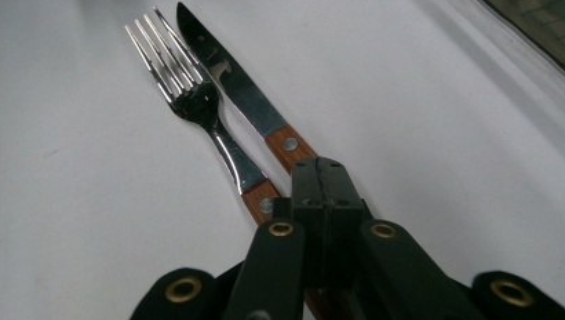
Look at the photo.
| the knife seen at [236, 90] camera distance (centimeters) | 14.3 |
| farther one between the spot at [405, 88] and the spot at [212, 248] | spot at [405, 88] |
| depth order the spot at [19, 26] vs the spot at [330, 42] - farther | spot at [19, 26] |
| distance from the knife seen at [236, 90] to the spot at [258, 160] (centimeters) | 3.9 |
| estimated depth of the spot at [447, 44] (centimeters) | 14.9 |
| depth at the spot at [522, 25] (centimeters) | 14.3 |
